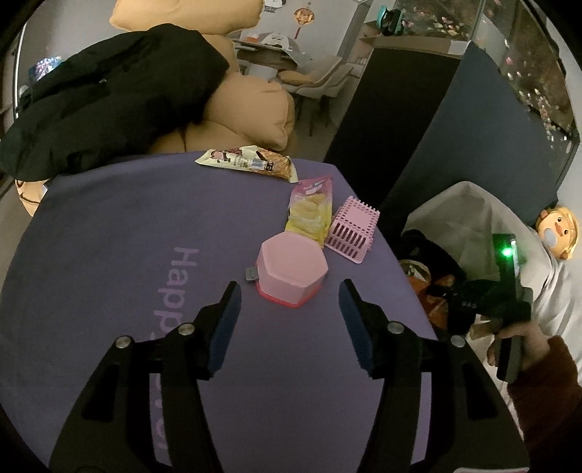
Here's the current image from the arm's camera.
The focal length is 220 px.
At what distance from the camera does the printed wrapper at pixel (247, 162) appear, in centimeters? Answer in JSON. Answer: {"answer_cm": 31.6}
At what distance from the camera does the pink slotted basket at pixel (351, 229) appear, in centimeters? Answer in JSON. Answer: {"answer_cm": 24.6}
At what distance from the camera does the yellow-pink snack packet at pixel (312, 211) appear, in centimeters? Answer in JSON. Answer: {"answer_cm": 27.2}
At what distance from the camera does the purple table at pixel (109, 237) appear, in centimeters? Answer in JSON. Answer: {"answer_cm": 19.2}
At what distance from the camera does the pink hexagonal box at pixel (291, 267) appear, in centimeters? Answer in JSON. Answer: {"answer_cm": 19.0}
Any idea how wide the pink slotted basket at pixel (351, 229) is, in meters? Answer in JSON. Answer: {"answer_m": 0.053}
